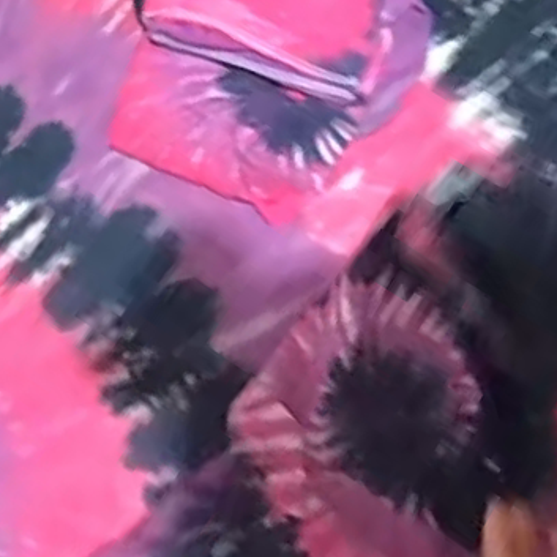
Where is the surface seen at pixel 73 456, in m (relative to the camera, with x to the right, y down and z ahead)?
(-0.141, 0.121, 0.654)

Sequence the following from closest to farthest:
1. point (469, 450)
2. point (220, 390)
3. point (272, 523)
point (272, 523), point (469, 450), point (220, 390)

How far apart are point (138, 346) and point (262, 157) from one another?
6.40 inches

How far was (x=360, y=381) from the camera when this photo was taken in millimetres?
602

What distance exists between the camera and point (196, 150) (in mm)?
673

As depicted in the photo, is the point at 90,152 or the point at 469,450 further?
the point at 90,152

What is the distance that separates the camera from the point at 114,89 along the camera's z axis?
710 millimetres

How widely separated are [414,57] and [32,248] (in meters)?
0.323

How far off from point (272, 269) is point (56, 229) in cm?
16.6

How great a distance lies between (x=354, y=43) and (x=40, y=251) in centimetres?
28.3

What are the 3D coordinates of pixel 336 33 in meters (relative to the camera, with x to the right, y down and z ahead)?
(0.044, -0.186, 0.685)

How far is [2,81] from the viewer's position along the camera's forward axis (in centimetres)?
72.0

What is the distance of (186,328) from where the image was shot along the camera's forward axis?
0.674 meters

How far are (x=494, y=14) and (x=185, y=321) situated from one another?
13.31 inches

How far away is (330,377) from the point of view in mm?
604

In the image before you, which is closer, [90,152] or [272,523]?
[272,523]

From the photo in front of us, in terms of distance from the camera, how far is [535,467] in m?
0.589

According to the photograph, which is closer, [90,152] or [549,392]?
[549,392]

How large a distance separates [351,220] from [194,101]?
145 millimetres

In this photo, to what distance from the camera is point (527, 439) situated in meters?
0.593

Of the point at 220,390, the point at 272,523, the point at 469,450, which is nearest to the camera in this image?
the point at 272,523

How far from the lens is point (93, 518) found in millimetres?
644

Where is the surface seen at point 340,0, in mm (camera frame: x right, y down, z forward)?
(48, -214, 694)
